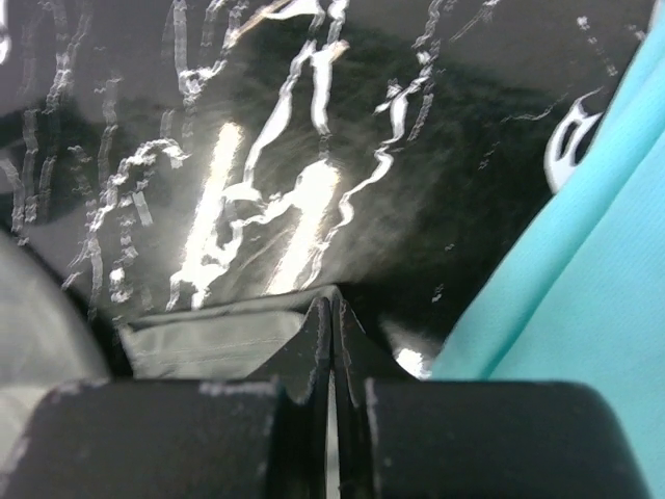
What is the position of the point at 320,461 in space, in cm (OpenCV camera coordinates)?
(-0.3, 3.2, 6.3)

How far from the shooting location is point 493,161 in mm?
131

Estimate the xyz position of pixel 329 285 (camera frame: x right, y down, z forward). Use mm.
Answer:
(-3, 13, 165)

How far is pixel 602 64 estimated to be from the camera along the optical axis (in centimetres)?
11.4

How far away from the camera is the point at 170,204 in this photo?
0.194 m

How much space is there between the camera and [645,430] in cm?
10.6

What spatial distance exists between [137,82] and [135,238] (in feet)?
0.248

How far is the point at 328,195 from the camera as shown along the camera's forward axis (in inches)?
6.21

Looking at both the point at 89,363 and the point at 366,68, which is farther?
the point at 89,363

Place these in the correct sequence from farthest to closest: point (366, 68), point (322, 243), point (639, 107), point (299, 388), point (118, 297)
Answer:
point (118, 297)
point (322, 243)
point (366, 68)
point (639, 107)
point (299, 388)

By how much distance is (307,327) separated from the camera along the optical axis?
0.111m

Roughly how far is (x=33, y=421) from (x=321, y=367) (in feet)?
0.190

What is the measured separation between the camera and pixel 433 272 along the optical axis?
14.6 cm

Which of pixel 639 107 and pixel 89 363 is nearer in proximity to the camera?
pixel 639 107

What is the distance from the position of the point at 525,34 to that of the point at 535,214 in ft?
0.177

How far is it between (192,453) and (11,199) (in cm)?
29.5

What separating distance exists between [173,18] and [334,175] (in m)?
0.101

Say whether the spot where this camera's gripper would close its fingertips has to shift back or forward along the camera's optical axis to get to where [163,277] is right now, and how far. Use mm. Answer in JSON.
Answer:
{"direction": "forward", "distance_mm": 56}

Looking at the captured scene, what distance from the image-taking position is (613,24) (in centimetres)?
11.1

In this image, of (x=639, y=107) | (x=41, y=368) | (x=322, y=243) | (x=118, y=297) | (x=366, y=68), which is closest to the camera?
(x=639, y=107)

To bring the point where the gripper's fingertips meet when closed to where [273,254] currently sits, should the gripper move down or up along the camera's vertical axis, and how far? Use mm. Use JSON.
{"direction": "up", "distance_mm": 19}

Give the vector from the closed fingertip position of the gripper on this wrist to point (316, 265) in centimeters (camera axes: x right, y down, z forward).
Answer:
(-0.6, -1.5, 1.6)

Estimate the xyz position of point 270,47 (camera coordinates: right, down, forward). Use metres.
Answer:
(-0.026, -0.080, 0.156)

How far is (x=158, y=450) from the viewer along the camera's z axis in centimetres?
3.1

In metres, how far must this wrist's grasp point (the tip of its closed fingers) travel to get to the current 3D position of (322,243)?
0.027

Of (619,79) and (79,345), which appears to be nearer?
(619,79)
